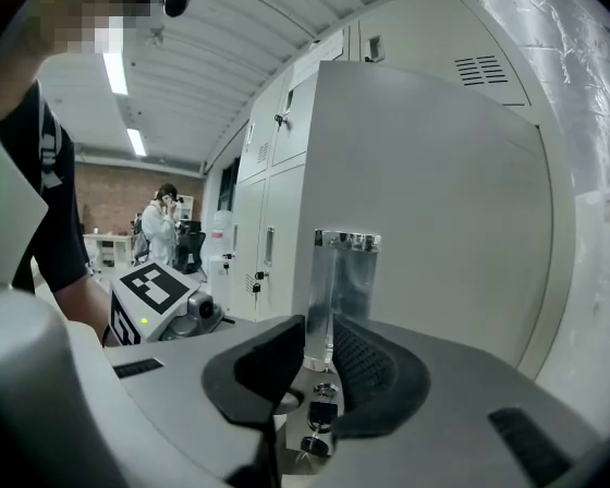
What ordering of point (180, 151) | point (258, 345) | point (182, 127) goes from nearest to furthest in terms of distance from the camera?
point (258, 345) < point (182, 127) < point (180, 151)

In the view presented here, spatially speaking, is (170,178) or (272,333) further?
(170,178)

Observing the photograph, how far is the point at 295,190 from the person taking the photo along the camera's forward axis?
0.370m

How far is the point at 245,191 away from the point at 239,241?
0.200 m

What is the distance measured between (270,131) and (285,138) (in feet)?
0.447

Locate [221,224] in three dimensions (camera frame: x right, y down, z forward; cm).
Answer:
(-94.1, -20.6, 175.4)

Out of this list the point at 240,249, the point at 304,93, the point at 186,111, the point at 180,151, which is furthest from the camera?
the point at 180,151

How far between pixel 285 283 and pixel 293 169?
280 millimetres

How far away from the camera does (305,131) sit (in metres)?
0.353

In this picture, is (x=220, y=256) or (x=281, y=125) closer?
(x=281, y=125)

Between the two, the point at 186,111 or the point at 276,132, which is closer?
the point at 276,132

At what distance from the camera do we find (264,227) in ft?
1.575

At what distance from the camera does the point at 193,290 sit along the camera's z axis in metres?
0.151

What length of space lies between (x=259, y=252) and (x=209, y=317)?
35.0cm

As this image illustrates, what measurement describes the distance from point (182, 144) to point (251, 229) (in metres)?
4.104

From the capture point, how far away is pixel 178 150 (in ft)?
10.377

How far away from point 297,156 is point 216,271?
1.704 metres

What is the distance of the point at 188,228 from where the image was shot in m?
1.748

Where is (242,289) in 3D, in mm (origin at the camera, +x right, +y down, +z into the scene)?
(-240, 175, 609)

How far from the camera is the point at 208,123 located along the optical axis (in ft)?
7.455

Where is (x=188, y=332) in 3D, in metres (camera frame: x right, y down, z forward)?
(-0.101, 0.078, 0.120)

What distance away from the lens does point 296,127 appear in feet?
1.252

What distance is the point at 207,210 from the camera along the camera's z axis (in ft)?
12.287
